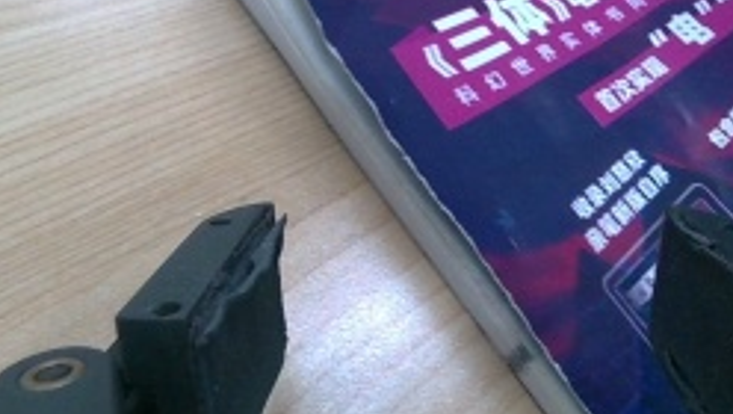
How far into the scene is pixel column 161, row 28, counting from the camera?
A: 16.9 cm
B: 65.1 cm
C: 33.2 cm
A
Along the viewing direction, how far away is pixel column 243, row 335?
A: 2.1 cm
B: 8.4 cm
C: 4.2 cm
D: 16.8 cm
B
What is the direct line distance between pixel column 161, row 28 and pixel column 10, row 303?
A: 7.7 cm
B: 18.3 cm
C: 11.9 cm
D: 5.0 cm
A
